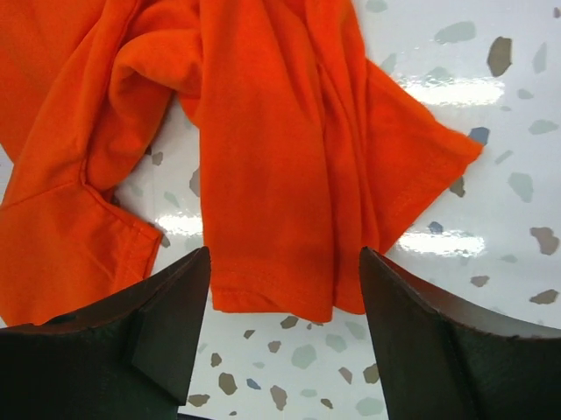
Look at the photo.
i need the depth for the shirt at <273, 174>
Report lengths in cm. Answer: 19.0 cm
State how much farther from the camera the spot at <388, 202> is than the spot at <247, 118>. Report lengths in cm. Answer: 3.2 cm
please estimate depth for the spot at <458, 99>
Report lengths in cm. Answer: 19.6 cm
